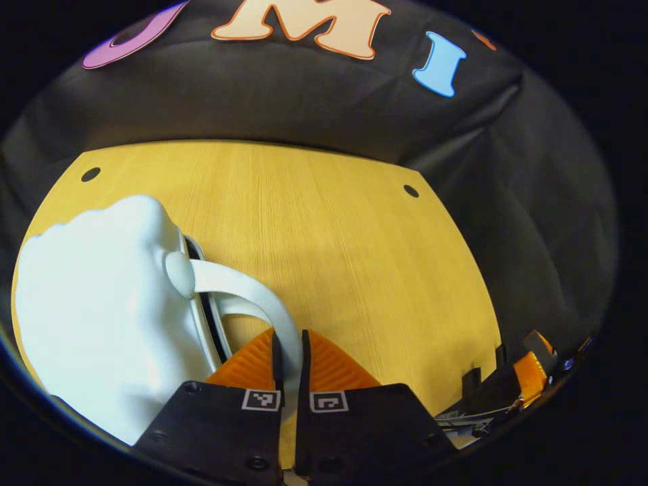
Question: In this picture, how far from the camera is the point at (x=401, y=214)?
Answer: ~51.9 cm

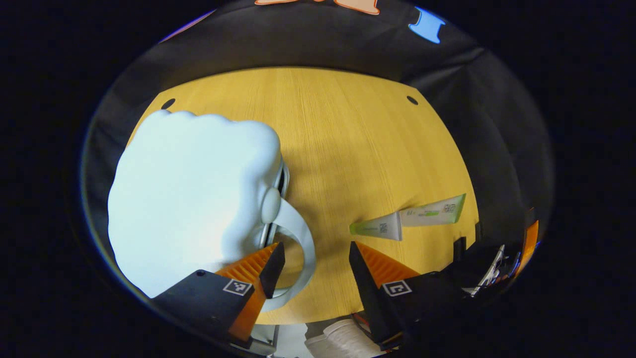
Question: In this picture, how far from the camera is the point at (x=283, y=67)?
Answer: ~39.5 cm

